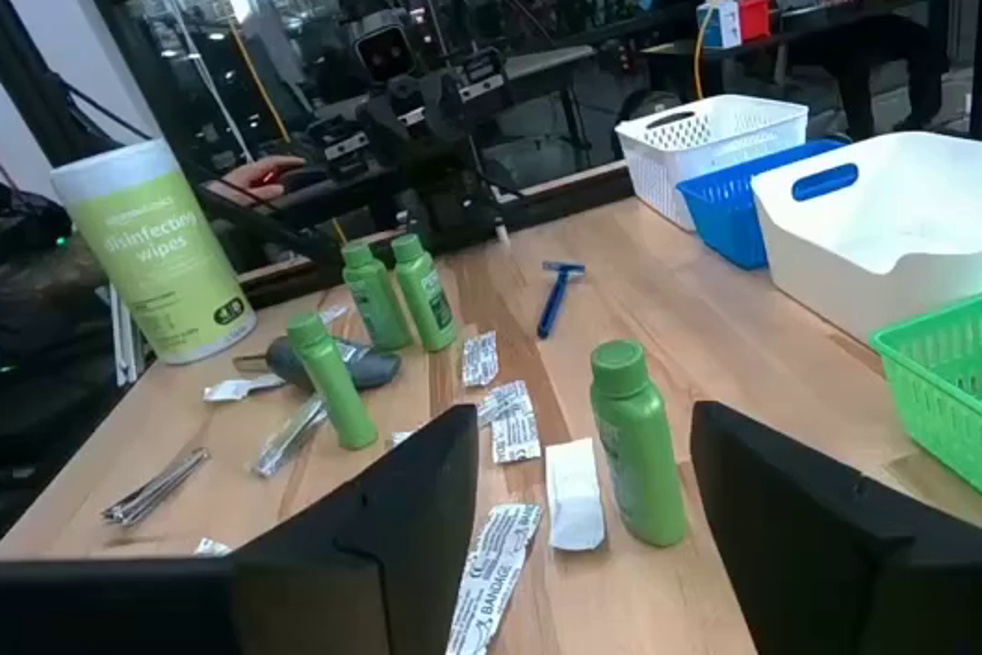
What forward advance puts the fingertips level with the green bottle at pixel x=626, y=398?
12.8 centimeters
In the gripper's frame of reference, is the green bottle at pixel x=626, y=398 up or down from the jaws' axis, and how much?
6.2 centimeters down
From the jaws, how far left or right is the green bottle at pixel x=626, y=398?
2.6 centimeters to the right
